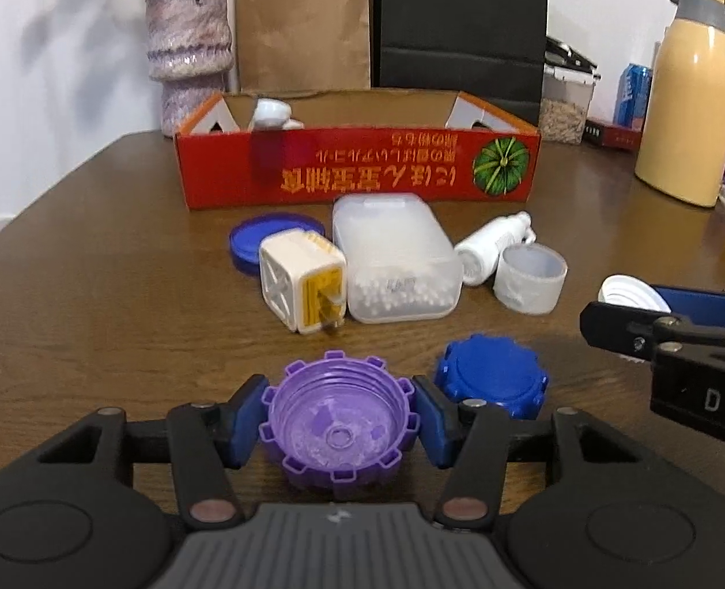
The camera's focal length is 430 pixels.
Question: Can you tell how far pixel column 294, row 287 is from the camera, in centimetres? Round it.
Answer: 21 cm.

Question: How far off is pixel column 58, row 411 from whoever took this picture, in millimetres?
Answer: That's 172 mm.

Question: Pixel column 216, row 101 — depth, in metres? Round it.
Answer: The camera is 0.47 m from pixel column 216, row 101.

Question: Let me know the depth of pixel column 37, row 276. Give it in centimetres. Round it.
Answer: 27 cm.

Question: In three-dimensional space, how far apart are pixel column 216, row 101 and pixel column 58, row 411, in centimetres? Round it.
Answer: Estimated: 42 cm.

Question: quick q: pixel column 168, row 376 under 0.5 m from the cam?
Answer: Yes

